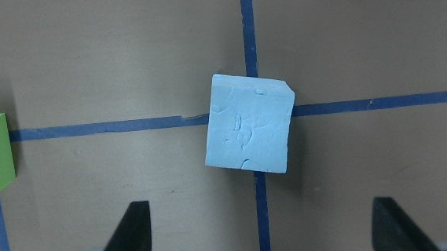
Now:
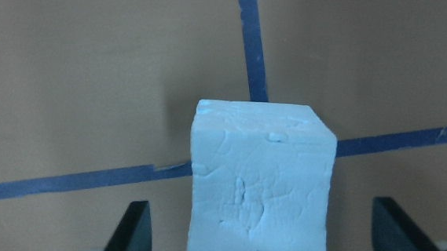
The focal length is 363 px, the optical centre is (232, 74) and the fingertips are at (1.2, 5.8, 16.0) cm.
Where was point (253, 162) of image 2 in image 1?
[246, 105]
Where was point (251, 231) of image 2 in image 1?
[244, 147]
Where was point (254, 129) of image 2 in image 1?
[248, 87]
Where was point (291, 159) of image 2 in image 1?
[268, 104]
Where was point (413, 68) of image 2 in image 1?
[352, 58]
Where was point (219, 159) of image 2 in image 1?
[227, 103]
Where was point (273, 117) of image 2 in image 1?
[260, 84]
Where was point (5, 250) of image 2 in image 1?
[77, 172]
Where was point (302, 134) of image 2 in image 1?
[275, 90]
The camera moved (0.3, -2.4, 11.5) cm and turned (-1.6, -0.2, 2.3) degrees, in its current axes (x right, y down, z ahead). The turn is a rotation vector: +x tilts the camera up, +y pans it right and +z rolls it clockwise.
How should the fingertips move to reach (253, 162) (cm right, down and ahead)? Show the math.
In image 1: (246, 105)
Lens distortion: small
Without the rotation = (246, 105) rotated by (1.6, 0.2, -2.3) degrees = (248, 94)
Shift in y = 94 - 162 = -68 px
Pixels from centre = 94 - 74 = 20 px
Depth = (focal length * move down - pixels from centre * move ahead) / shift = (363 * (-2.4) - 20 * 11.5) / (-68) = (-871.2 - 230) / (-68) = -1101.2 / (-68) = 16.2 cm
Right of the camera = (x - centre x) * depth / focal length = (253 - 232) * 16.2 / 363 = 0.9 cm
Down from the camera = (y - centre y) * depth / focal length = (162 - 74) * 16.2 / 363 = 3.9 cm
Offset = (right, down, depth) - fingertips = (0.9, 3.9, 16.2) - (1.2, 5.8, 16.0) = (-0.3, -1.9, 0.2) cm
Is that point where the fingertips would close? no
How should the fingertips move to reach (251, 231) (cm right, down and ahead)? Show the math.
In image 1: (244, 147)
Lens distortion: small
Without the rotation = (244, 147) rotated by (1.6, 0.2, -2.3) degrees = (248, 136)
Shift in y = 136 - 231 = -95 px
Pixels from centre = 136 - 74 = 62 px
Depth = (focal length * move down - pixels from centre * move ahead) / shift = (363 * (-2.4) - 62 * 11.5) / (-95) = (-871.2 - 713) / (-95) = -1584.2 / (-95) = 16.7 cm
Right of the camera = (x - centre x) * depth / focal length = (251 - 232) * 16.7 / 363 = 0.9 cm
Down from the camera = (y - centre y) * depth / focal length = (231 - 74) * 16.7 / 363 = 7.2 cm
Offset = (right, down, depth) - fingertips = (0.9, 7.2, 16.7) - (1.2, 5.8, 16.0) = (-0.3, 1.4, 0.7) cm
Is that point where the fingertips would close? maybe
